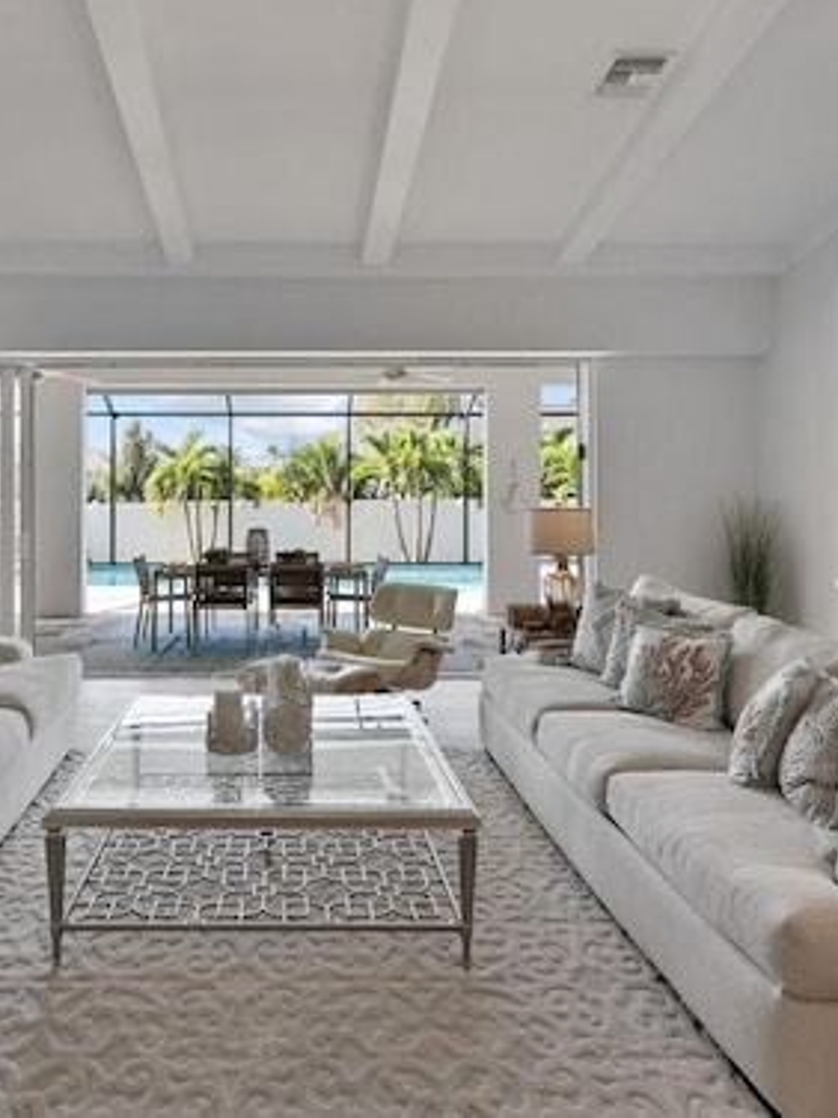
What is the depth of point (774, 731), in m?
3.042
